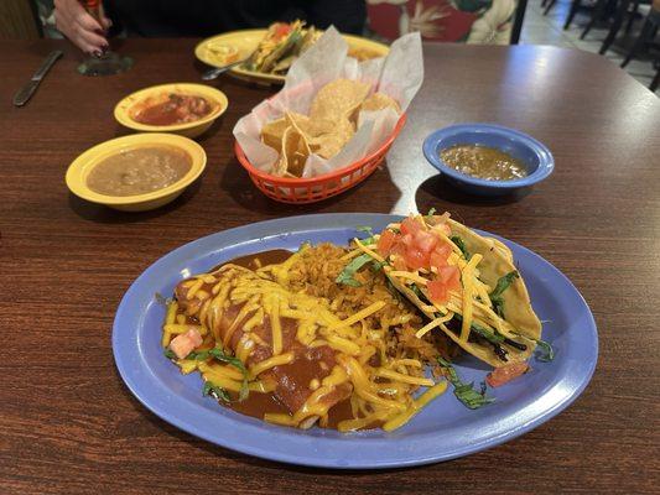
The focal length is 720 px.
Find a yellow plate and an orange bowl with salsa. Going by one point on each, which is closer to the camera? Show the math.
Yellow plate: pixel (251, 45), depth ≈ 93.1 cm
Orange bowl with salsa: pixel (172, 109), depth ≈ 75.6 cm
Depths: 75.6 < 93.1
Answer: orange bowl with salsa
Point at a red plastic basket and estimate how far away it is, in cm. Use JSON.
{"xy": [320, 182], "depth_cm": 61.9}
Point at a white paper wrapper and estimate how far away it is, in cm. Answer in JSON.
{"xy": [321, 74], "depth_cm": 74.6}
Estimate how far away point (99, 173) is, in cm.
64.6
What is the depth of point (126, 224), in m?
0.634
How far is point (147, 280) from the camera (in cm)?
54.4
